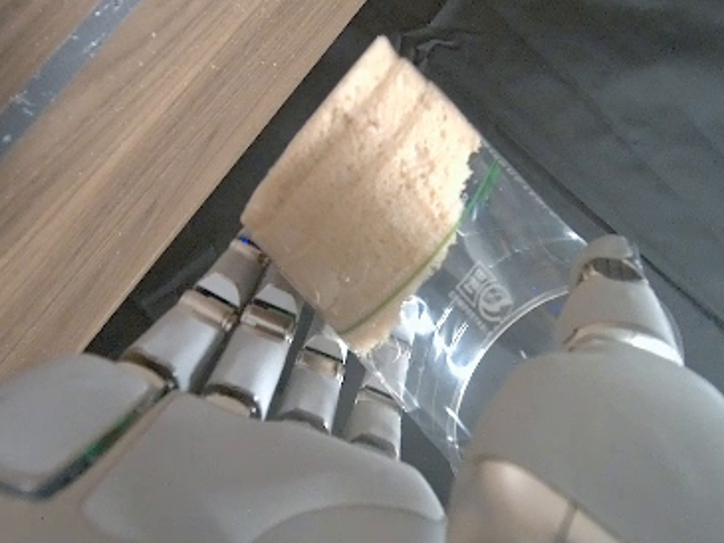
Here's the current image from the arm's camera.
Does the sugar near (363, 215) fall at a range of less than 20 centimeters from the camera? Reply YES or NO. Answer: YES
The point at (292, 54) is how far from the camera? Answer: 44.8 centimeters
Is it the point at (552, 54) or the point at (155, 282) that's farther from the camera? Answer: the point at (552, 54)
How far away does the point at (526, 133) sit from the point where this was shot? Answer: 56.9 centimeters
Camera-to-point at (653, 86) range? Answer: 61.1 centimeters
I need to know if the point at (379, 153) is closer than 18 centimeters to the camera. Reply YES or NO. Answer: YES
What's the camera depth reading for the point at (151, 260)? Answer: 44.6 centimeters
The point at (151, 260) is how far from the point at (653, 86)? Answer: 65.3 centimeters
